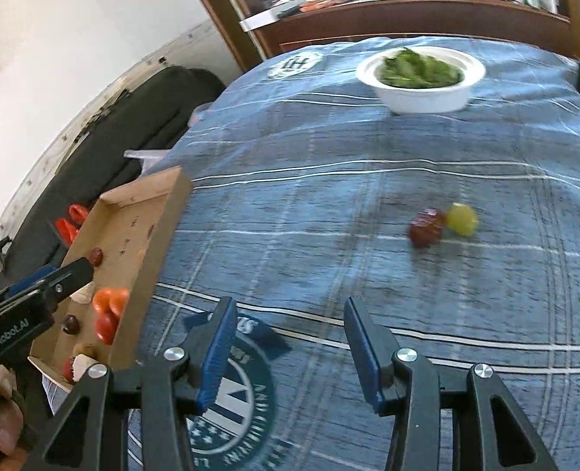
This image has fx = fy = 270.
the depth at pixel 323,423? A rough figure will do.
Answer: Looks like 0.13 meters.
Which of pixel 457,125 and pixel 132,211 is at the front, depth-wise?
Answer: Pixel 457,125 is closest.
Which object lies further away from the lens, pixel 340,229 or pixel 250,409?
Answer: Pixel 340,229 sits farther back.
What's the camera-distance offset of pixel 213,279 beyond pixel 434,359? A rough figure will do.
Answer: Close to 0.10 meters.
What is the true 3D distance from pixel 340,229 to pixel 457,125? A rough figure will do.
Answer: I get 0.17 meters.
